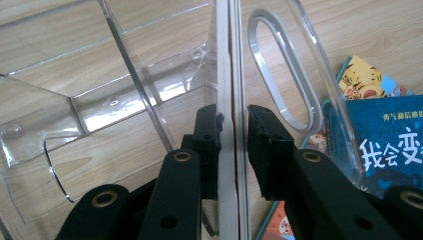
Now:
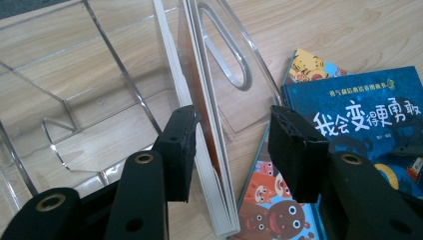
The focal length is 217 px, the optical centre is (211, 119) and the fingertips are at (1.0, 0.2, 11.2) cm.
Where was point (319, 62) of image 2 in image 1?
[376, 75]
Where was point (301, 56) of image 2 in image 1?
[356, 66]
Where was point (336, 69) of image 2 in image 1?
[395, 85]
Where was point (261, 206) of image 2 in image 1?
[285, 238]
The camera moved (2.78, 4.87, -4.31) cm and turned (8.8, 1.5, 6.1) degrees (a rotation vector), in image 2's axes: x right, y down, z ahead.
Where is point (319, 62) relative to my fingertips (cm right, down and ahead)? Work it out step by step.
Match in image 1: (376, 75)
Lens distortion: small
With the camera's turn undone = (376, 75) rotated by (-8.8, -1.5, -6.1) degrees = (360, 93)
Shift in x = 360 - 319 = 41 px
Pixels from centre = 360 - 211 = 149 px
Depth = (focal length × move right - pixels from centre × move ahead) / shift = (217 × 2.78 - 149 × (-4.31)) / 41 = (603.26 - (-642.19)) / 41 = 1245.45 / 41 = 30.4 cm
Right of the camera ≈ 15.3 cm
Down from the camera ≈ -8.1 cm
Offset = (right, down, depth) - fingertips = (15.3, -8.1, 30.4) - (1.0, 0.2, 11.2) = (14.3, -8.3, 19.2) cm
Is that point where the fingertips would close? no
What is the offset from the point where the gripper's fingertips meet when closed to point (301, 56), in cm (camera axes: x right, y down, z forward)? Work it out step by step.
Match in image 1: (356, 66)
Lens distortion: small
With the camera's turn undone = (356, 66) rotated by (-8.8, -1.5, -6.1) degrees = (339, 87)
Shift in x = 339 - 301 = 38 px
Pixels from centre = 339 - 211 = 128 px
Depth = (focal length × move right - pixels from centre × move ahead) / shift = (217 × 2.78 - 128 × (-4.31)) / 38 = (603.26 - (-551.68)) / 38 = 1154.94 / 38 = 30.4 cm
Right of the camera ≈ 12.8 cm
Down from the camera ≈ -9.0 cm
Offset = (right, down, depth) - fingertips = (12.8, -9.0, 30.4) - (1.0, 0.2, 11.2) = (11.8, -9.2, 19.2) cm
Is that point where the fingertips would close? no
